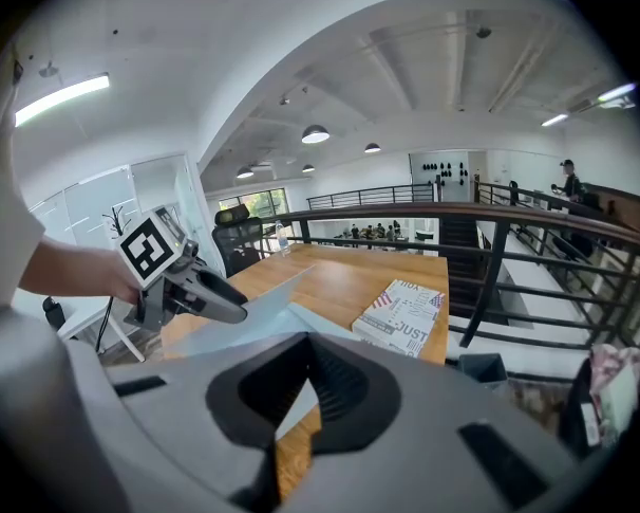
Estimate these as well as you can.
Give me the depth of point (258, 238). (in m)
1.50 m

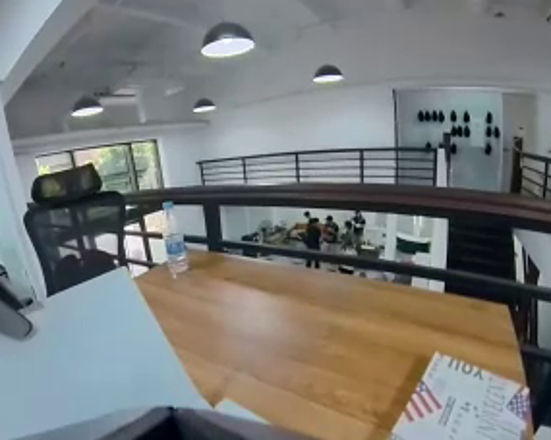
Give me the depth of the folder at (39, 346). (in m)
0.26 m

